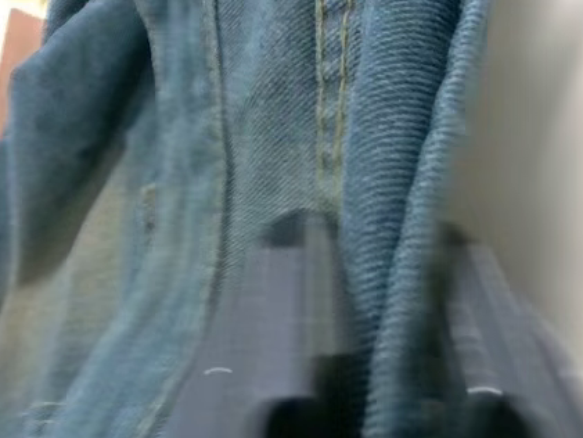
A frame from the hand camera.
larger camera distance pixel (482,18) or pixel (297,9): pixel (297,9)
pixel (303,10) z distance from camera (cm): 11
estimated depth of pixel (303,158) (cm): 11
measured depth of pixel (298,42) (cm): 11
pixel (402,168) depth (cm): 7
depth reading for pixel (14,112) (cm): 20
